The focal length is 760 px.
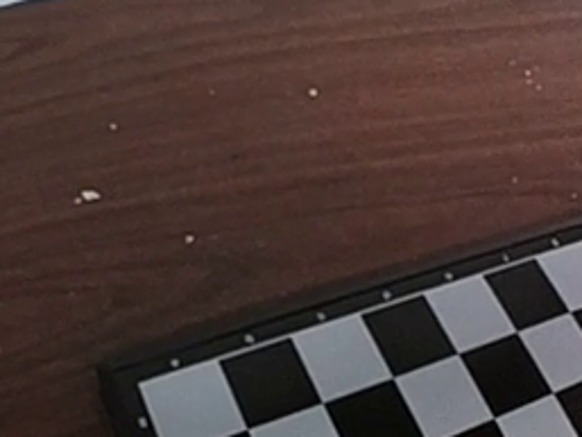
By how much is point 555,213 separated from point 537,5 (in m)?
0.200

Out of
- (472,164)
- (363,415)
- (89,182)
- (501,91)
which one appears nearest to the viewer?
(363,415)

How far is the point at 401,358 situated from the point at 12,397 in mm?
161

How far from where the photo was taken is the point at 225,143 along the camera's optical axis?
0.391 metres

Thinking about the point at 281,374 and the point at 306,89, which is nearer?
the point at 281,374

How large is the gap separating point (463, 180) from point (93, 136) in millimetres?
193

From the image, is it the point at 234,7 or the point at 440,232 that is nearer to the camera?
the point at 440,232

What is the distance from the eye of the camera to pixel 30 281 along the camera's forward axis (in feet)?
1.069

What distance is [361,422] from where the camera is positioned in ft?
0.935

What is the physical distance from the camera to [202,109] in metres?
0.405

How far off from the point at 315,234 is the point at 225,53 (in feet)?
0.455

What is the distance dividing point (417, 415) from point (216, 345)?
85 millimetres

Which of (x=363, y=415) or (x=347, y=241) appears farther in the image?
(x=347, y=241)

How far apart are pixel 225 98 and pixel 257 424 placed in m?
0.197

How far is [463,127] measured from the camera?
16.60 inches

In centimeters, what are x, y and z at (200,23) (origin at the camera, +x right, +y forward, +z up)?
(-5.4, 45.2, 11.9)

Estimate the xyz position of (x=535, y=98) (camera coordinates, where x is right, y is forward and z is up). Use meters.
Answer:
(0.148, 0.447, 0.076)

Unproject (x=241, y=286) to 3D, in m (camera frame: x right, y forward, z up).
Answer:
(-0.022, 0.337, -0.030)

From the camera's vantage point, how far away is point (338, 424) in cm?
28.3

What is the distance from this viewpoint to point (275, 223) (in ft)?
1.187

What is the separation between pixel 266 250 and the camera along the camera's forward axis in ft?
1.153

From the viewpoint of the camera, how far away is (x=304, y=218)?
0.366 metres

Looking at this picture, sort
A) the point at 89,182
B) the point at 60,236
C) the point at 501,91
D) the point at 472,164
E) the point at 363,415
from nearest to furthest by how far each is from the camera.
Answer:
the point at 363,415, the point at 60,236, the point at 89,182, the point at 472,164, the point at 501,91
